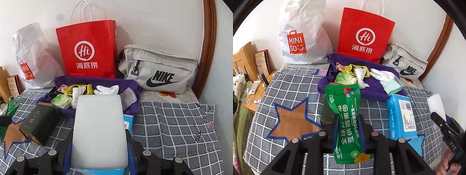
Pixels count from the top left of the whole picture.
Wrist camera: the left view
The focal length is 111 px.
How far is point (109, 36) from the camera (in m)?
0.349
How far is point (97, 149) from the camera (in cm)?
9.3
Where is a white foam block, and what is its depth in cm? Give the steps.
Position in the image: (98, 132)
Edges: (73, 132), (125, 132)
Apparent size = 125 − 73 = 52 px
Actual size ≈ 5.0 cm
Depth = focal length × actual size / apparent size = 111 × 5.0 / 52 = 10.7 cm
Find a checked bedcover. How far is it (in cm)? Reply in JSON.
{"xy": [178, 125], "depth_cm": 28.8}
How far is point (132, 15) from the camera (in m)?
0.361
